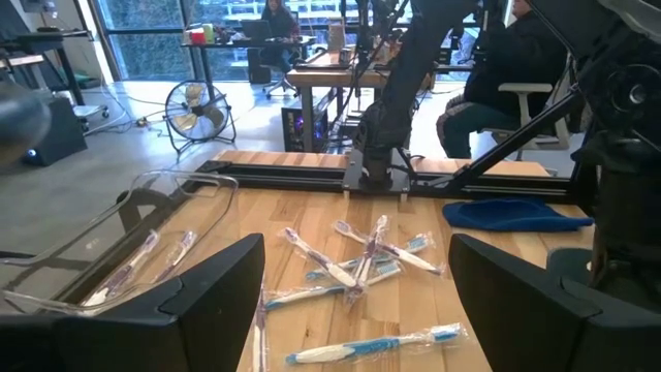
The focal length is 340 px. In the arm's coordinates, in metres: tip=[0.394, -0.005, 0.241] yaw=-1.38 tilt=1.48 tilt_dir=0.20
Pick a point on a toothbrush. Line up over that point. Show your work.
Toothbrush: pixel (441, 334)
Spot straight below the gripper: below the picture
Offset right in the picture ~ 0.099 m
Offset up in the picture ~ 0.167 m
Picture right, in the arm's axes = (cos(yaw), sin(yaw)) = (cos(-1.38), sin(-1.38)) = (0.190, -0.982)
Picture up, in the arm's axes = (-sin(yaw), cos(yaw)) = (0.982, 0.190)
Move = offset right * picture right + offset up * picture up = 0.099 * (0.190, -0.982) + 0.167 * (0.982, 0.190) = (0.183, -0.065) m
New position = tip + move = (0.394, -0.005) + (0.183, -0.065) = (0.577, -0.070) m
Distance to move = sqrt(0.183**2 + (-0.065)**2) = 0.194 m
Already lined up (within 0.02 m)? 0.194 >= 0.02, so no
